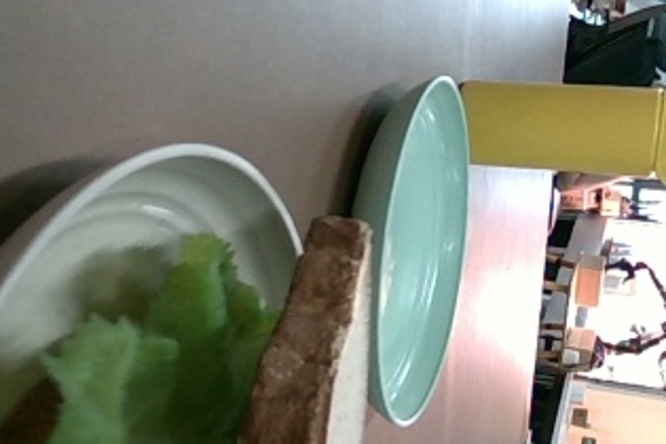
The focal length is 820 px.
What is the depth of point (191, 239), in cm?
22.8
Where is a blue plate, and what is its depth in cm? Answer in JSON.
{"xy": [409, 227], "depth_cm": 51.1}
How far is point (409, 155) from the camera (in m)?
0.482
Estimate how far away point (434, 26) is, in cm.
54.1
